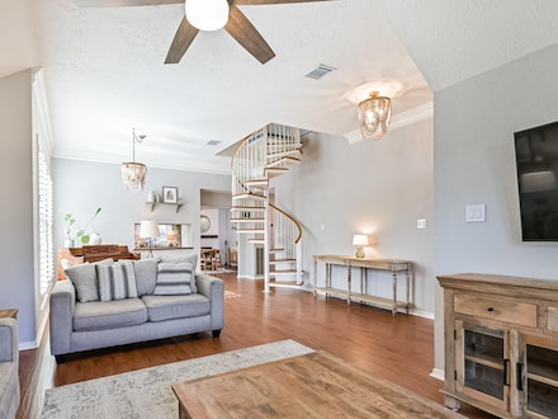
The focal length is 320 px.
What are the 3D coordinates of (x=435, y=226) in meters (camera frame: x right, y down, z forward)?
(1.21, 0.15, 2.68)

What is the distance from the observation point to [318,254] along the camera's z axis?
6.07m

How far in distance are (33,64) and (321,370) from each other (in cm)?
361

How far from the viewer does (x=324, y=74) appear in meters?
3.45

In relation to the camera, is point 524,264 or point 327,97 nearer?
point 524,264

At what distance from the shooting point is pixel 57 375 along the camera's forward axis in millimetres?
2304

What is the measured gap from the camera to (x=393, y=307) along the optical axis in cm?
449

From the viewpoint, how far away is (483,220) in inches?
95.4

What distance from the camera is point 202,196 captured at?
860cm

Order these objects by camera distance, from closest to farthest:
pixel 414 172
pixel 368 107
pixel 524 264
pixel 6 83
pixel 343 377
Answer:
1. pixel 343 377
2. pixel 524 264
3. pixel 6 83
4. pixel 368 107
5. pixel 414 172

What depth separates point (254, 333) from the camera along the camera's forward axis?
11.6ft

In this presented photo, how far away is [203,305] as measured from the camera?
10.6 feet

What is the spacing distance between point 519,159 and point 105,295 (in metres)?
3.58

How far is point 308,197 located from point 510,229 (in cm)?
423

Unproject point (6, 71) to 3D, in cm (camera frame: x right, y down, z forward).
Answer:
(-253, -127, 272)

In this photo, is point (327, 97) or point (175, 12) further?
point (327, 97)

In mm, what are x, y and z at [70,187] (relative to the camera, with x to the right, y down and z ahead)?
(-4138, -430, 5816)

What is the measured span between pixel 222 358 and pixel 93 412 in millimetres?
1151

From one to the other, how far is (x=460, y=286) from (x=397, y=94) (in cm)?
263

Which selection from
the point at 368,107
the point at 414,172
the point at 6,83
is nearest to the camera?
the point at 6,83

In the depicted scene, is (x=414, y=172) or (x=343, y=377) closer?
(x=343, y=377)

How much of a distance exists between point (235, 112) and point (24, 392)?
12.3ft

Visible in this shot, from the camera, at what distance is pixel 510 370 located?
1.89 metres
